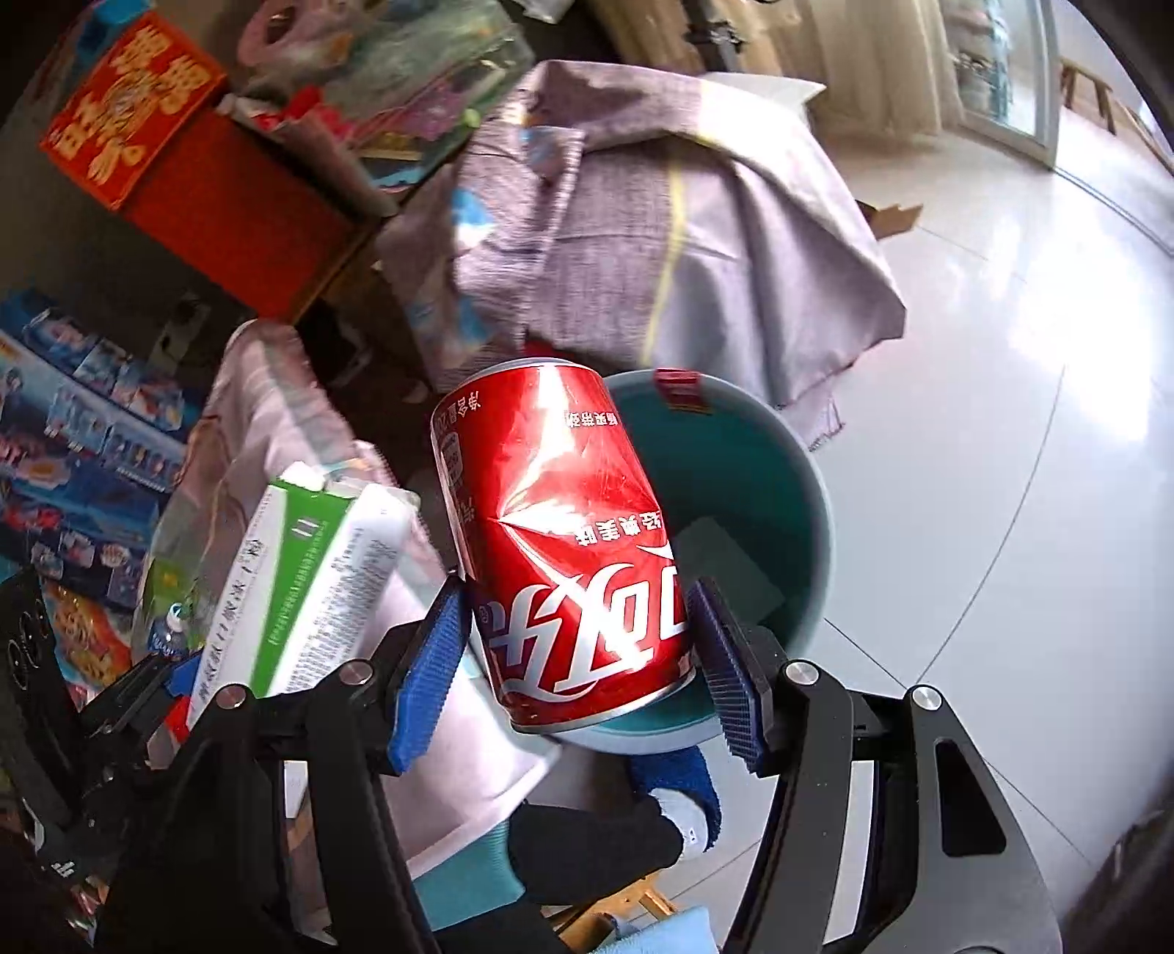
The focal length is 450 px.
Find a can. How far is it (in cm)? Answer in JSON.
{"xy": [564, 558], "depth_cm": 10.0}
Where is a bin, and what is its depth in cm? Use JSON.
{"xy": [800, 507], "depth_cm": 23.4}
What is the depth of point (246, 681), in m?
0.13
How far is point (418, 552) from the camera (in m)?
0.30
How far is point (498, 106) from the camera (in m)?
0.32
